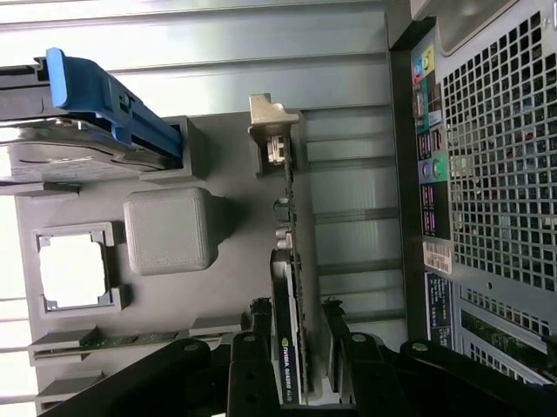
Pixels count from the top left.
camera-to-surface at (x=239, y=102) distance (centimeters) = 25.6
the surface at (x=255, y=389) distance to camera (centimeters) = 7.8
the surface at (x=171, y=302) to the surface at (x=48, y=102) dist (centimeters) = 18.0
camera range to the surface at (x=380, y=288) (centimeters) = 26.2
